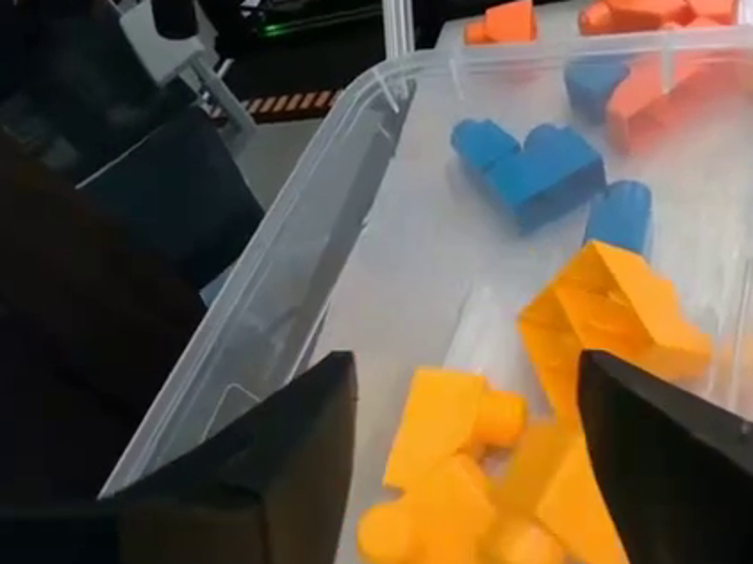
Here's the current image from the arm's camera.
Q1. In this picture, the small blue block @ 482,143 is left of the gripper or right?
A1. right

Q2. Suppose you drive the end effector forward by 50 centimeters. Would you still come up short of the small blue block @ 482,143? Return a boolean.
A2. false

